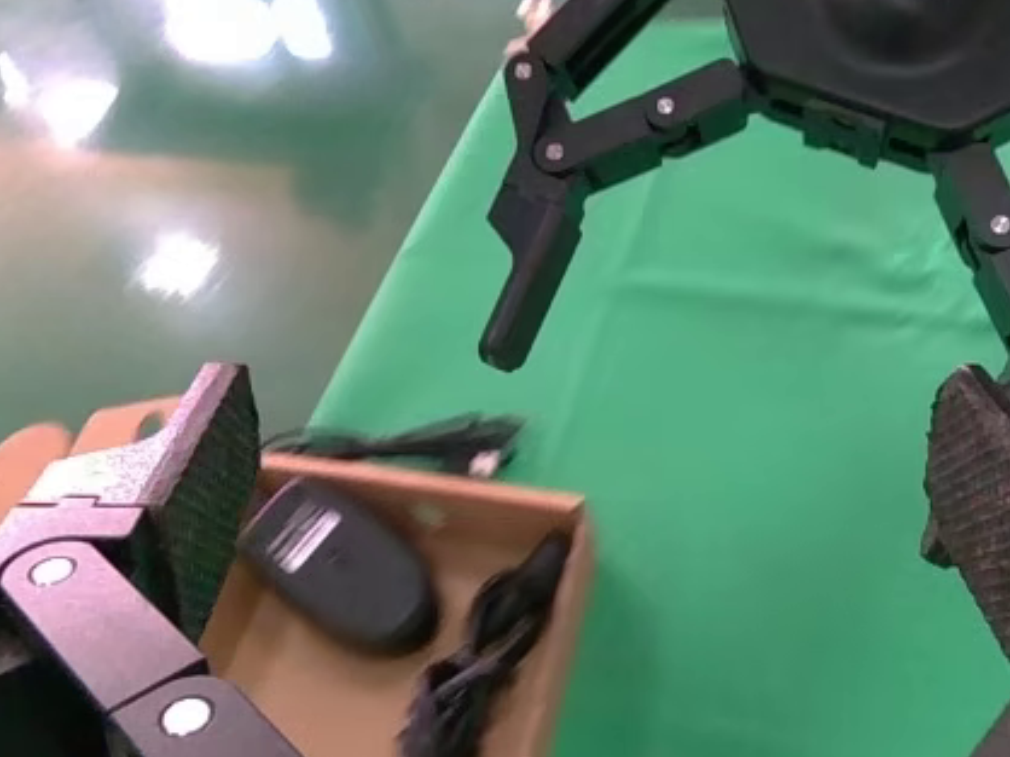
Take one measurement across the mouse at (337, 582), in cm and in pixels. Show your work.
Actual size: about 5.9 cm
Opposite edges: (307, 621), (383, 524)
Apparent size = sqrt((383 - 307)^2 + (621 - 524)^2) = 123 px
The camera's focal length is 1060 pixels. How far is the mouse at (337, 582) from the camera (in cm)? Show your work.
Depth = focal length * actual size / apparent size = 1060 * 5.9 / 123 = 50.8 cm
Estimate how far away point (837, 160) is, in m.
0.687
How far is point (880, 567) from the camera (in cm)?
49.6
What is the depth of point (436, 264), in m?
0.691
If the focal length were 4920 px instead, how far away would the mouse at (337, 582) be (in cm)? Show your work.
Depth = focal length * actual size / apparent size = 4920 * 5.9 / 123 = 236.0 cm
